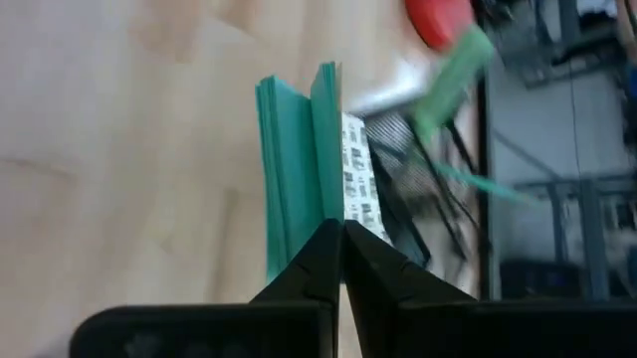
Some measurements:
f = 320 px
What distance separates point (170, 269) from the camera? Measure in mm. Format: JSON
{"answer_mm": 209}
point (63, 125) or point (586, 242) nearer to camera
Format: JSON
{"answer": "point (63, 125)"}
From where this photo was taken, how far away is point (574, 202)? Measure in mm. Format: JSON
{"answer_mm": 2672}
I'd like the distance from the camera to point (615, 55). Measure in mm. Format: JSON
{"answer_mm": 2828}
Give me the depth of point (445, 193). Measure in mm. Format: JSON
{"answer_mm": 428}
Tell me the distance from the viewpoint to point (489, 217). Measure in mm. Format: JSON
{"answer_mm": 478}
